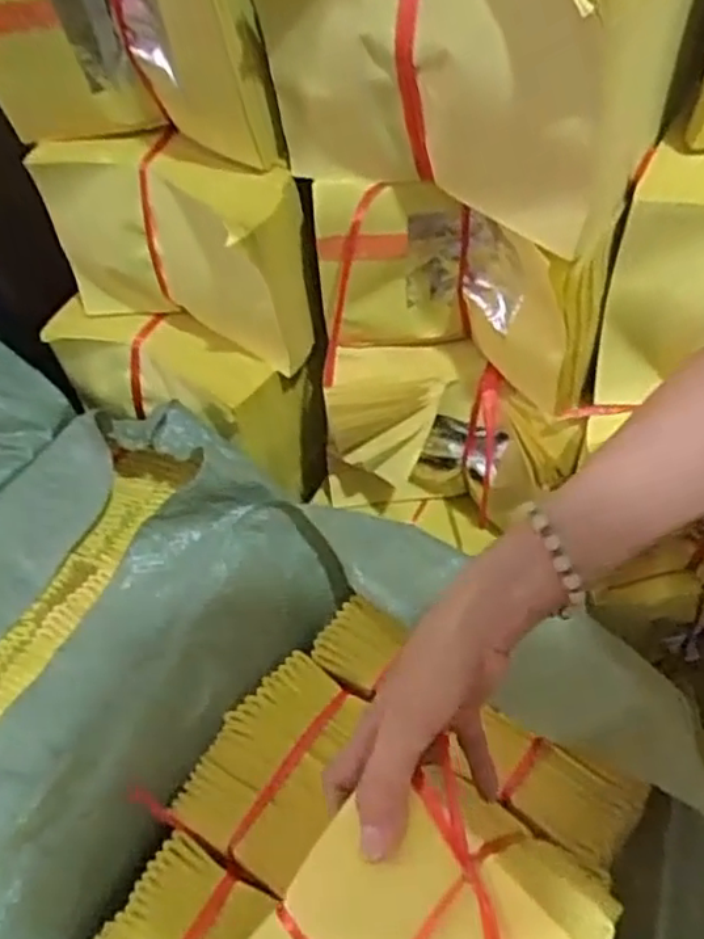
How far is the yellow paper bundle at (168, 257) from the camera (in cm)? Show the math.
Opposite edges: (24, 165), (302, 253)
True span ≈ 25.2 cm
Span in the image = √((302 − 24)² + (253 − 165)²) = 292 px
Focal length ≈ 830 px
Depth = focal length × true span / span in the image = 830 × 25.2 / 292 = 71.6 cm
